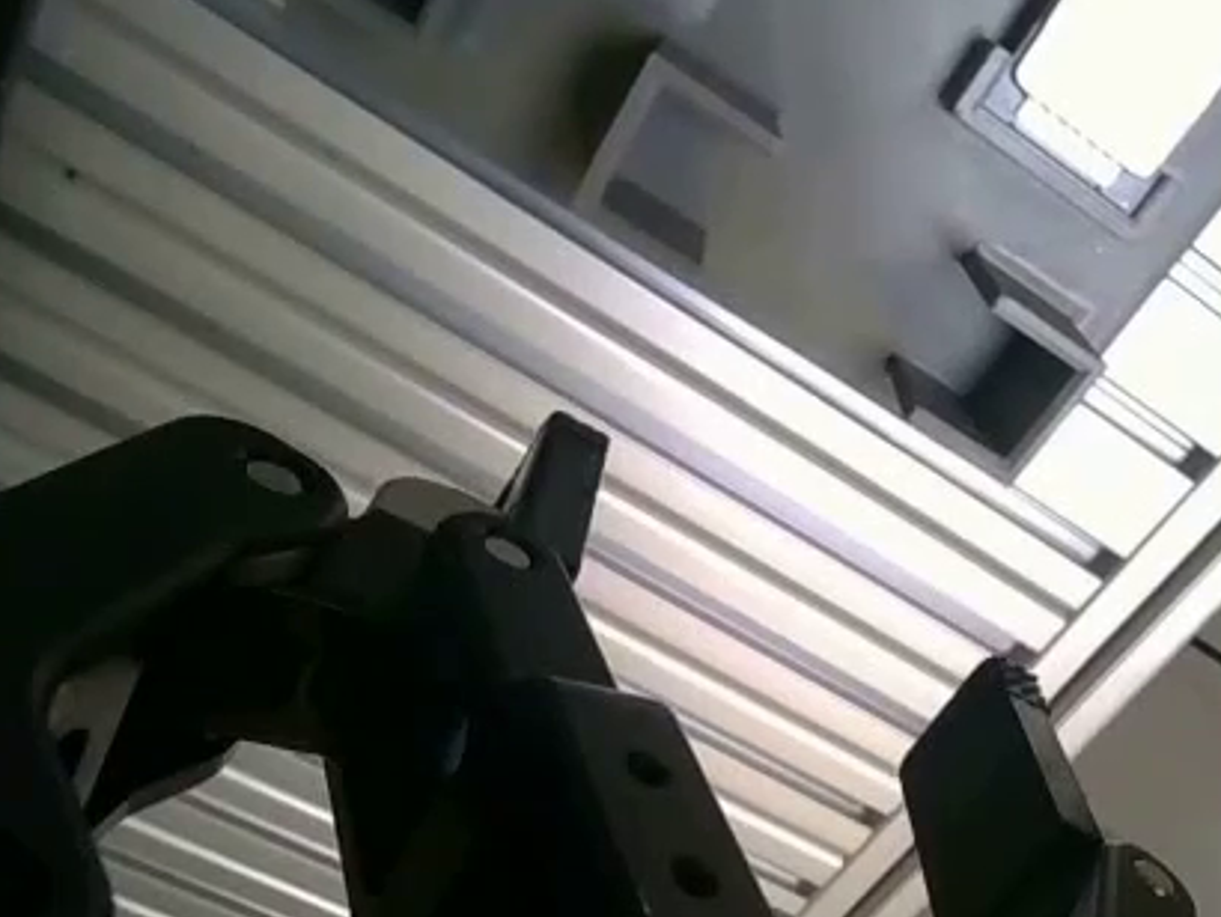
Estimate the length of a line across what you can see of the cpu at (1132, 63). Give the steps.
Physical span: about 4.3 cm
Edges: (1054, 4), (1201, 116)
Apparent span = sqrt((1201 - 1054)^2 + (116 - 4)^2) = 185 px
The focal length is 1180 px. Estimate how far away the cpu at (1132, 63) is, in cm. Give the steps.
Depth = focal length * physical span / apparent span = 1180 * 4.3 / 185 = 27.4 cm
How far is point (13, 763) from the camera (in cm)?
6.5
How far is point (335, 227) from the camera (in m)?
0.304
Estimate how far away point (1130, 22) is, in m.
0.262
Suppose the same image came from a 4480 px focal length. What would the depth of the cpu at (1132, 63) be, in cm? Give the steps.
Depth = focal length * physical span / apparent span = 4480 * 4.3 / 185 = 104.1 cm
